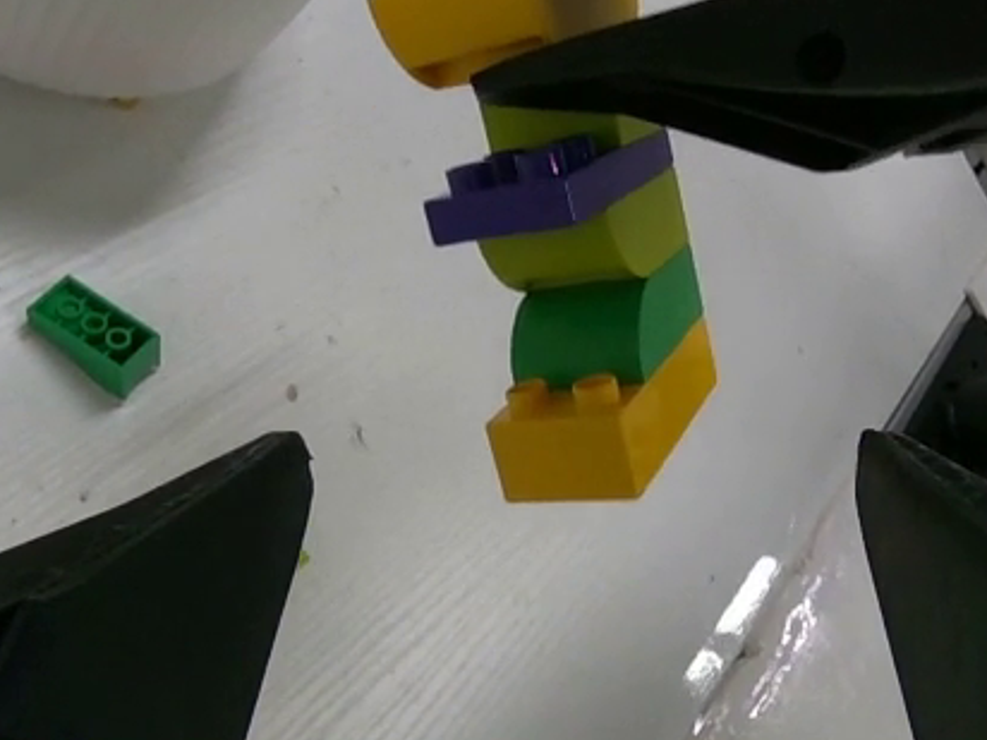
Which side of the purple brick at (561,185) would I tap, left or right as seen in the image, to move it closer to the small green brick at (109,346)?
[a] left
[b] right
b
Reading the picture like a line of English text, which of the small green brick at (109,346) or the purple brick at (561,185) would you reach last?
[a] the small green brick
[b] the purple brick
b
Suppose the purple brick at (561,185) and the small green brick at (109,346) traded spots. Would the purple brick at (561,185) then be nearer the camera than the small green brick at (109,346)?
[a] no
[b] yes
a
